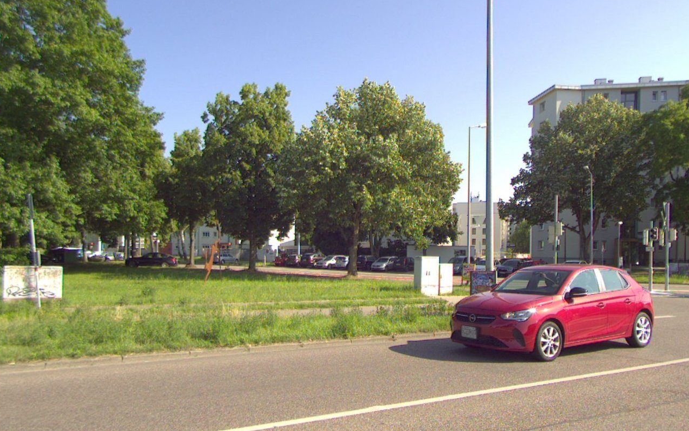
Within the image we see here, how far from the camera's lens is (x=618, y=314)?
9.13m

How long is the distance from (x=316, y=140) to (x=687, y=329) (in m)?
20.0

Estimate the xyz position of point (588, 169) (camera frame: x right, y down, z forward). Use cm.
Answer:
(2364, -421, 5230)

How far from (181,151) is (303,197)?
19.6 metres

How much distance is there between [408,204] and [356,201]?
284 centimetres

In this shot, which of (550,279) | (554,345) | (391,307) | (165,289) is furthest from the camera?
(165,289)

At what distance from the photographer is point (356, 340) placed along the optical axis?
9.45 meters

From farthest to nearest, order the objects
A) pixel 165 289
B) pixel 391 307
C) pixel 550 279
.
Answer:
pixel 165 289, pixel 391 307, pixel 550 279

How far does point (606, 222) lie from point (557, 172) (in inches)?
887

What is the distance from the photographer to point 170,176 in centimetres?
4427

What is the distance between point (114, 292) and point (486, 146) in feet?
43.1

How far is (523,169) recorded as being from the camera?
5793 cm

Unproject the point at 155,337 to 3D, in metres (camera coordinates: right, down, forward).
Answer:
(-3.11, 1.92, 8.53)

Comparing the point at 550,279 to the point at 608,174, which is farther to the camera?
the point at 608,174

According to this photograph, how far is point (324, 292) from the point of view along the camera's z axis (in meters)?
19.9

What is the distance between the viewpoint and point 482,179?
1354 centimetres

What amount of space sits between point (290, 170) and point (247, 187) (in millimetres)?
5690

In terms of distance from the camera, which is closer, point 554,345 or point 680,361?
point 680,361

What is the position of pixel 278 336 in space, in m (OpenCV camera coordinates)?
(-1.16, 2.04, 9.17)

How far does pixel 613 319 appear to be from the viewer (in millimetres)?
9082

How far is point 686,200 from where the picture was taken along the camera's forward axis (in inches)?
2101

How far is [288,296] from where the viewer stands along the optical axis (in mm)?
19199

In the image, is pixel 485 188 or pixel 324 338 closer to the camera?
pixel 324 338
